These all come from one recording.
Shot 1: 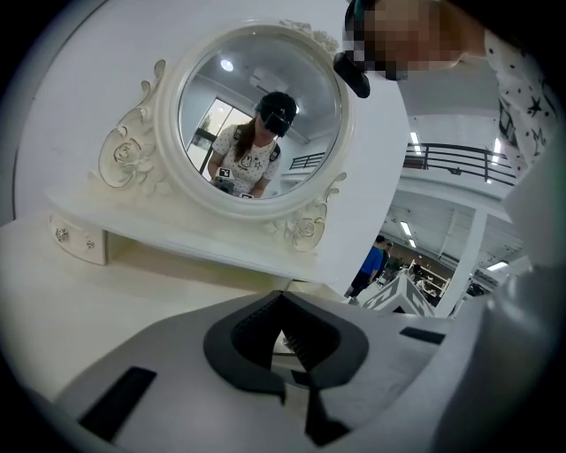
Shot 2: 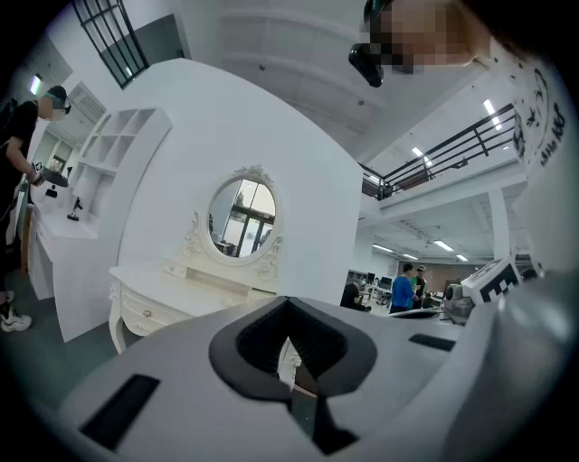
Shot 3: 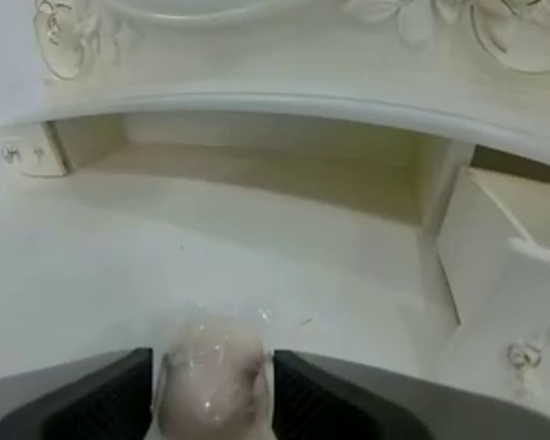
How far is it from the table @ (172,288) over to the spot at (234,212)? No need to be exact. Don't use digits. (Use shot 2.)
Five hundred eighty-seven millimetres.

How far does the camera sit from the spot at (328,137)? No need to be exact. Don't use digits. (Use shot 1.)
Three hundred seventy-one millimetres.

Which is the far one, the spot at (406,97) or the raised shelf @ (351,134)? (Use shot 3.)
The raised shelf @ (351,134).

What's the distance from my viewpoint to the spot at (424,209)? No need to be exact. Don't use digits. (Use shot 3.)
Two hundred two millimetres.

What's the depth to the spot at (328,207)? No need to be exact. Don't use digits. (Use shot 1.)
Four hundred fifty-two millimetres.

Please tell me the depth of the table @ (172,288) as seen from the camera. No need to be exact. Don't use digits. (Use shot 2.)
Five hundred five millimetres.

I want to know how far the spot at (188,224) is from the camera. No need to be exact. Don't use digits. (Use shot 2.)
Seven hundred eighty-two millimetres.

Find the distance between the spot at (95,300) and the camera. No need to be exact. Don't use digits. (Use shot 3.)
One hundred forty-seven millimetres.

